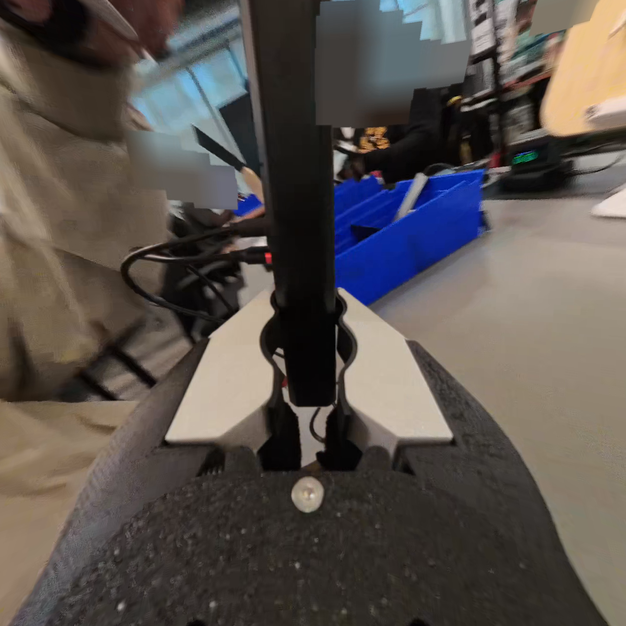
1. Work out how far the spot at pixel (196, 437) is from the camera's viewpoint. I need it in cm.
6.4 centimetres
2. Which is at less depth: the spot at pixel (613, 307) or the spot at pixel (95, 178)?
The spot at pixel (95, 178)
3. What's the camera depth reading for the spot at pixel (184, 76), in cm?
408.3 centimetres
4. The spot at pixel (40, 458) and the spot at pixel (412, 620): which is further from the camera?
The spot at pixel (40, 458)
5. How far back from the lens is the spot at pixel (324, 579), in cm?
4.0 centimetres
